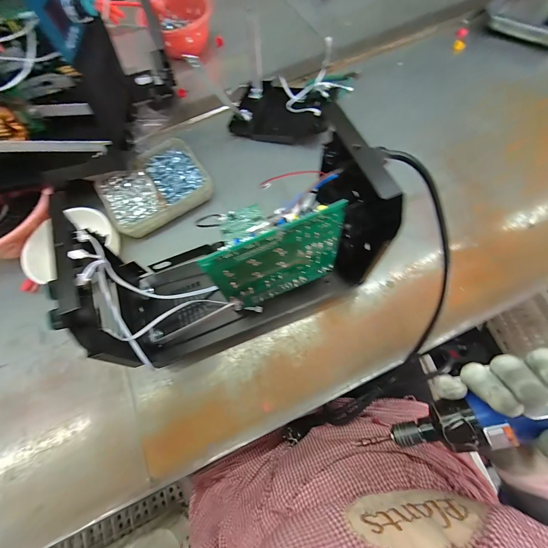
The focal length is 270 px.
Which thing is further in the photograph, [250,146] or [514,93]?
[250,146]

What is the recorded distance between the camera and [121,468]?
34.9 centimetres

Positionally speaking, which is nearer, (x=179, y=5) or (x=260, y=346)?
(x=260, y=346)

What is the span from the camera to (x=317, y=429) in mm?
438

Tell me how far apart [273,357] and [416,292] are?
239 millimetres

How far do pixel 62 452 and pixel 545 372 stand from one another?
20.82 inches

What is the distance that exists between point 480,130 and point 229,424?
0.630m

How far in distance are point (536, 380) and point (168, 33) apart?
883mm

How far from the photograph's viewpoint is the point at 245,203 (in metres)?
0.521

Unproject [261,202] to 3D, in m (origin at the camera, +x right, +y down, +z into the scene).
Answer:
(-0.025, -0.138, 0.518)

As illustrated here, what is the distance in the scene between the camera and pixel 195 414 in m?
0.375

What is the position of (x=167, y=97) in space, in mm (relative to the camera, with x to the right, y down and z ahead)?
(-247, -409, 620)

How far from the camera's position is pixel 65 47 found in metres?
0.302

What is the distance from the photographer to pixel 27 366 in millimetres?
405

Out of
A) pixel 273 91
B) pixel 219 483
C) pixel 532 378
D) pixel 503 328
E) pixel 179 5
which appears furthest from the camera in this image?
pixel 503 328

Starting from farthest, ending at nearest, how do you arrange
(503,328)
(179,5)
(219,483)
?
(503,328) > (179,5) > (219,483)

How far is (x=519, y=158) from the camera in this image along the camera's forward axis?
1.301ft

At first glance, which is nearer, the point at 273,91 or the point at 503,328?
the point at 273,91

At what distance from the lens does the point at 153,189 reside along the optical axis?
0.465m

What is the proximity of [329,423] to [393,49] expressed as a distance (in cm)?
80.3

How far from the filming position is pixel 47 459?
1.166 feet

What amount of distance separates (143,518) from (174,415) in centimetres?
52.4

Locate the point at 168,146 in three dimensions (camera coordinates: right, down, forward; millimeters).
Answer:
(-197, -238, 499)
